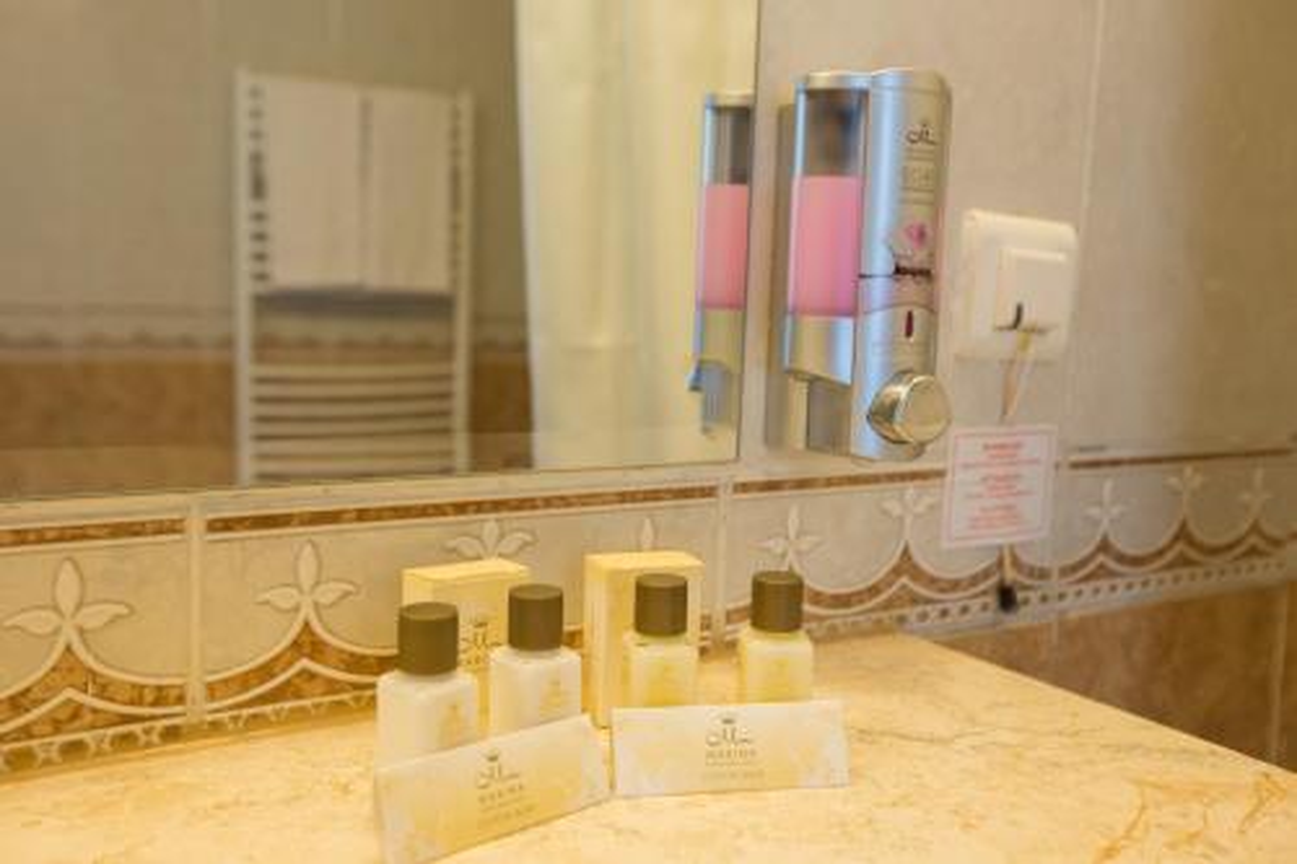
Based on the photo, the length of the chrome soap dispenser at (888,273) is estimated at 178 mm.
Looking through the camera, the toiletry bottle at (426,688) is about 713 mm away.
The image puts the chrome soap dispenser at (888,273) at a depth of 877 mm.
